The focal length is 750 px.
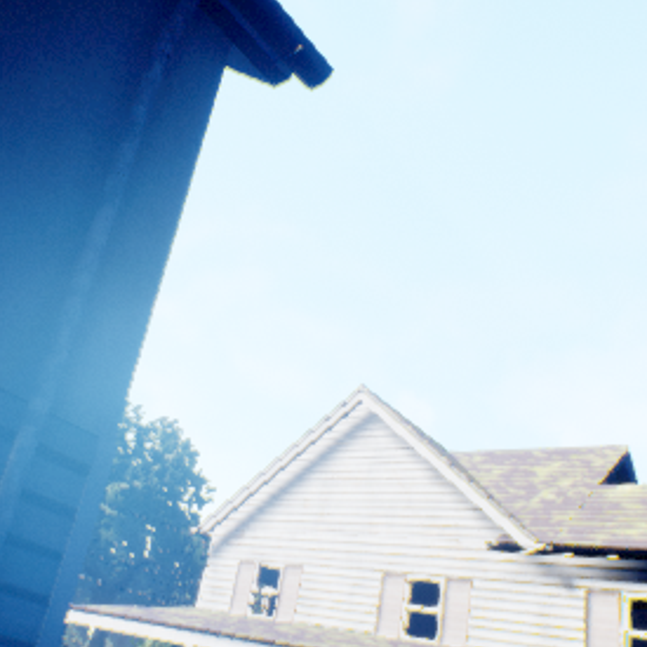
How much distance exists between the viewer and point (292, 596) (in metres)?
20.8

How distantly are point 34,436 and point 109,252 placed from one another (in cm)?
129

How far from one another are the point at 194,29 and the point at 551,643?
15.5 meters

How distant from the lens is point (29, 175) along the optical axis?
161 inches

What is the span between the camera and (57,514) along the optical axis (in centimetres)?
389

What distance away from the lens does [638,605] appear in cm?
2046

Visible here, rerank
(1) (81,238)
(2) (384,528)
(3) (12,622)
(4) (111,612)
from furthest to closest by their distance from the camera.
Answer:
(2) (384,528)
(4) (111,612)
(1) (81,238)
(3) (12,622)

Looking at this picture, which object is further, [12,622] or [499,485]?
[499,485]

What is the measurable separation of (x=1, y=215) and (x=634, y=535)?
649 inches

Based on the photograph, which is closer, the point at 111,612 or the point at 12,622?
the point at 12,622

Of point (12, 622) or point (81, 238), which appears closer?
point (12, 622)

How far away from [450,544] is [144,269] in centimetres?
1611

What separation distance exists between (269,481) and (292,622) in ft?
14.8

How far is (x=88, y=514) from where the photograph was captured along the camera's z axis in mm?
4031

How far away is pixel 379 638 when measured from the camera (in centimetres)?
1777

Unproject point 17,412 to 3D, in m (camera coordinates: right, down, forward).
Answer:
(-1.63, 0.48, 3.78)

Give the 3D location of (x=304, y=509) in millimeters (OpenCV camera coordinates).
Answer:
(-684, 5516, 22103)

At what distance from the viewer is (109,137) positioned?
15.1ft

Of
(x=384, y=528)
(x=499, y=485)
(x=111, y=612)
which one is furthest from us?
(x=499, y=485)

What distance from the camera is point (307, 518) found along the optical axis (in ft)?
71.8

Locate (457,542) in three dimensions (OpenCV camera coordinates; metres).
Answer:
(3.17, 5.45, 19.03)

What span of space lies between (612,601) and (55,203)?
1581 cm

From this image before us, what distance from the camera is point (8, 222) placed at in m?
3.92
